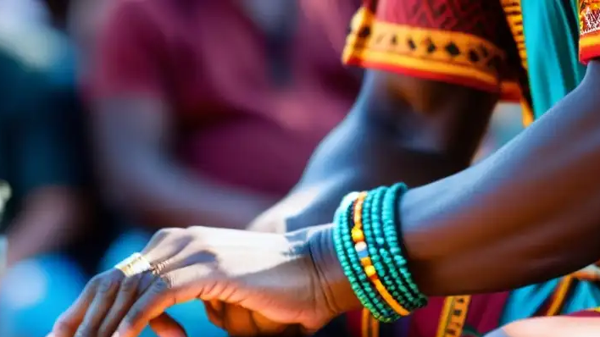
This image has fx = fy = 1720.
**Question:** What's the as-the-crow-flies distance from the green beaded bracelet at 353,259 to the spot at 469,19? A rough figure will do. Say it as you would aloud.
**Answer:** Twenty-seven centimetres.

**Question:** Range to the green beaded bracelet at 353,259? A rough figure will do. Say it as you would aloud.
**Answer:** One hundred nine centimetres.

**Question:** Please report the distance between the lens and the spot at 469,19. A rough figure will do. Say it as you would aloud.
**Answer:** One hundred twenty-six centimetres.

**Question:** How far does the camera sit from the spot at 507,86? A rough figure will do. Say it as you would aloud.
**Answer:** One hundred thirty-one centimetres.

**Question:** Give the depth of the spot at 447,28 relative to the camera. A rough figure will do. Say it as you would aloud.
**Answer:** One hundred twenty-six centimetres.

**Question:** Report the point-to-point distance between the spot at 447,28 and the spot at 507,86. A rough figure will do. Say it as you would aloud.
**Answer:** Eight centimetres.

**Question:** From this vantage point, how far off is the spot at 378,157? A rough figure will do. Say it as you would aloud.
**Answer:** One hundred twenty-eight centimetres.

